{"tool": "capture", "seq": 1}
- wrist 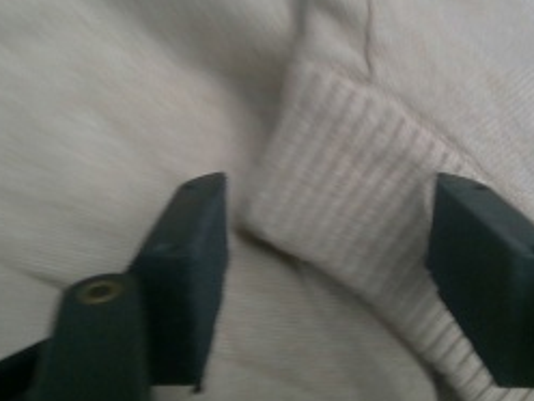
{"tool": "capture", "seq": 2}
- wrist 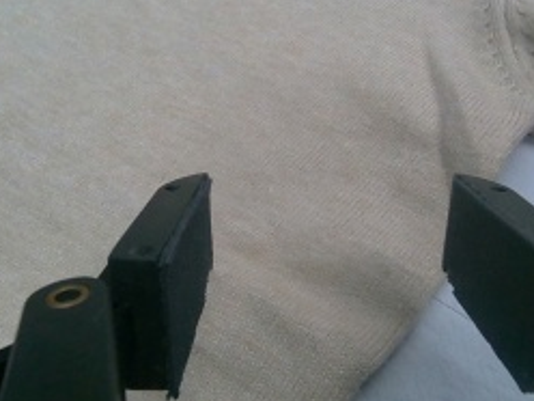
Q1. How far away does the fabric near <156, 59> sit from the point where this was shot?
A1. 17.6 cm

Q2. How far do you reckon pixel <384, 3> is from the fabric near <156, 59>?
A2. 9.6 cm

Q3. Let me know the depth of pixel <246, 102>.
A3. 16.4 cm

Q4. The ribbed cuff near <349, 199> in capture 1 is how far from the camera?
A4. 9.7 cm

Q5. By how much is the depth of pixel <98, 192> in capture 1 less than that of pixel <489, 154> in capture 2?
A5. 2.6 cm

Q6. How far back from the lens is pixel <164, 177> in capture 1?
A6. 11.4 cm

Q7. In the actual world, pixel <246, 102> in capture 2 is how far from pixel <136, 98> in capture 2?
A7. 3.9 cm

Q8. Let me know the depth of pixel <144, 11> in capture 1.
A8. 12.4 cm

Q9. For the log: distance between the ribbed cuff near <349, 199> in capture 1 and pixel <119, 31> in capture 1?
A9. 7.5 cm

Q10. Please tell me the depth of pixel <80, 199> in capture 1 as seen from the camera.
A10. 11.4 cm

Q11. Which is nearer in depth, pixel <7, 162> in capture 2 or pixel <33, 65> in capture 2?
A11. pixel <7, 162> in capture 2

